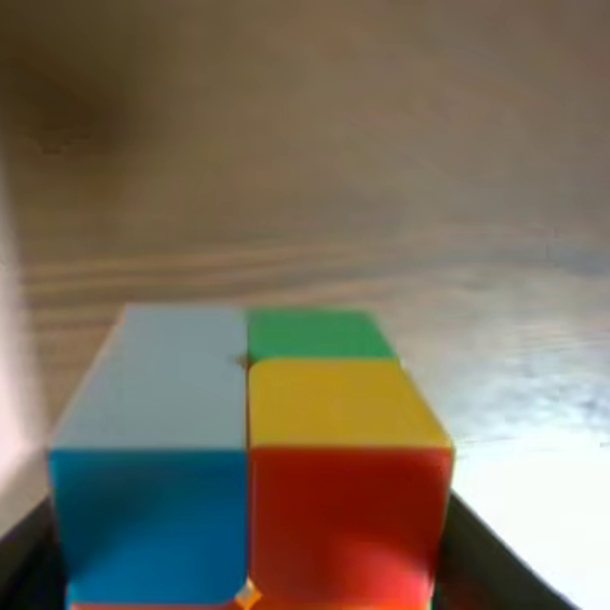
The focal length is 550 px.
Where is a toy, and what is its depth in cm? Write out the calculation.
Position in the image: (251, 482)
Endpoints: (49, 457), (453, 457)
Span in pixels = 453 - 49 = 404 px
Real span: about 4.8 cm
Depth = focal length * real span / span in pixels = 550 * 4.8 / 404 = 6.5 cm
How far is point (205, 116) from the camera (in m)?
0.205
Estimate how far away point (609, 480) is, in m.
0.227
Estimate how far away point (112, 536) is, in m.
0.069
